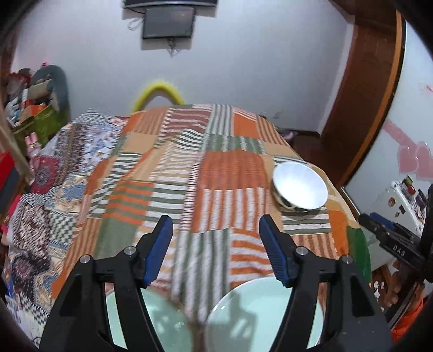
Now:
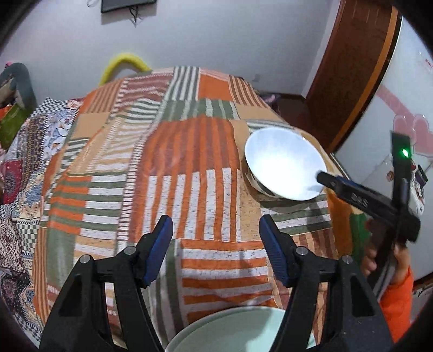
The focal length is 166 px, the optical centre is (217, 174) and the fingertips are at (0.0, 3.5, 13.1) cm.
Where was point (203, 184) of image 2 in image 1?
[244, 196]
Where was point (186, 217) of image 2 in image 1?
[234, 215]
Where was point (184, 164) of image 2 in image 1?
[230, 183]
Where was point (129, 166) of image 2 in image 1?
[189, 180]
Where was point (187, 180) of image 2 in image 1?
[233, 193]
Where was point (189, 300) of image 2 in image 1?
[234, 272]
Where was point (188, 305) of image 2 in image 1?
[233, 275]
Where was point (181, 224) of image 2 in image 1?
[232, 219]
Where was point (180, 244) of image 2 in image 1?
[231, 231]
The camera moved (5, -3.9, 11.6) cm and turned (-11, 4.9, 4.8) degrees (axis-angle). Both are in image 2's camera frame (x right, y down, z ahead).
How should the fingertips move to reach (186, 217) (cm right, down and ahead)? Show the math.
In image 1: (234, 215)
Lens distortion: small
With the camera's turn undone = (234, 215) rotated by (11, -4.9, -4.8) degrees = (221, 181)
Shift in y = 181 - 217 = -36 px
Pixels from centre = 181 - 174 = 7 px
Depth = (focal length * move down - pixels from centre * move ahead) / shift = (166 * (-3.9) - 7 * 11.6) / (-36) = (-647.4 - 81.2) / (-36) = -728.6 / (-36) = 20.2 cm
Right of the camera = (x - centre x) * depth / focal length = (186 - 217) * 20.2 / 166 = -3.8 cm
Down from the camera = (y - centre y) * depth / focal length = (217 - 174) * 20.2 / 166 = 5.2 cm
From the fingertips = (right, down, depth) - fingertips = (-3.8, 5.2, 20.2) - (0.0, 3.5, 13.1) = (-3.8, 1.7, 7.1) cm
Between the fingers? no
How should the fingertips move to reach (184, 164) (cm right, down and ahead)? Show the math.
In image 1: (230, 183)
Lens distortion: small
With the camera's turn undone = (230, 183) rotated by (11, -4.9, -4.8) degrees = (215, 150)
Shift in x = 215 - 184 = 31 px
Pixels from centre = 215 - 217 = -2 px
Depth = (focal length * move right - pixels from centre * move ahead) / shift = (166 * 5 - (-2) * 11.6) / 31 = (830 - (-23.2)) / 31 = 853.2 / 31 = 27.5 cm
Right of the camera = (x - centre x) * depth / focal length = (184 - 217) * 27.5 / 166 = -5.5 cm
Down from the camera = (y - centre y) * depth / focal length = (164 - 174) * 27.5 / 166 = -1.7 cm
From the fingertips = (right, down, depth) - fingertips = (-5.5, -1.7, 27.5) - (0.0, 3.5, 13.1) = (-5.5, -5.2, 14.4) cm
Between the fingers? no
